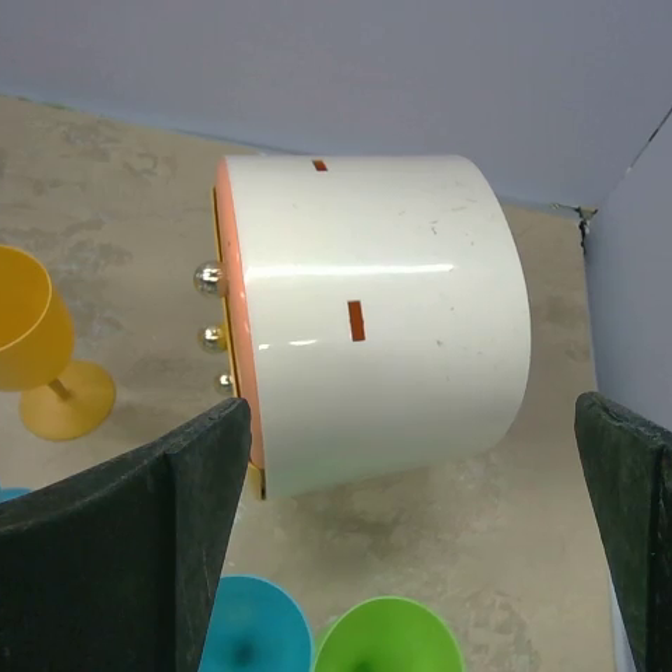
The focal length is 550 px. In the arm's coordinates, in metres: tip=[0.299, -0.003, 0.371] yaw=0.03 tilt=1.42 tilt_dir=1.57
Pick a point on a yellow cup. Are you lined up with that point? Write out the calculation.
Yellow cup: at (14, 321)
Going straight down, the gripper lands at: (328, 575)
Offset right in the image ≈ -0.248 m
Offset up in the image ≈ 0.155 m
Image right, in the arm's axes = (cos(yaw), sin(yaw)) = (cos(0.03), sin(0.03)) = (1.000, 0.030)
Image up, in the arm's axes = (-sin(yaw), cos(yaw)) = (-0.030, 1.000)
Move = offset right × image right + offset up × image up = -0.248 × (1.000, 0.030) + 0.155 × (-0.030, 1.000) = (-0.253, 0.148) m
Target = tip + move = (0.299, -0.003) + (-0.253, 0.148) = (0.046, 0.145) m
Distance to move = √((-0.253)² + 0.148²) = 0.293 m
Lined up (within 0.02 m)? 0.293 ≥ 0.02, so no
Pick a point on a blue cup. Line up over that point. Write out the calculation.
Blue cup: at (259, 633)
Going straight down, the gripper lands at: (328, 575)
Offset right in the image ≈ -0.046 m
Offset up in the image ≈ -0.047 m
Image right, in the arm's axes = (cos(yaw), sin(yaw)) = (cos(0.03), sin(0.03)) = (1.000, 0.030)
Image up, in the arm's axes = (-sin(yaw), cos(yaw)) = (-0.030, 1.000)
Move = offset right × image right + offset up × image up = -0.046 × (1.000, 0.030) + (-0.047) × (-0.030, 1.000) = (-0.045, -0.048) m
Target = tip + move = (0.299, -0.003) + (-0.045, -0.048) = (0.254, -0.051) m
Distance to move = √((-0.045)² + (-0.048)²) = 0.066 m
Lined up to begin with (within 0.02 m)? 0.066 ≥ 0.02, so no
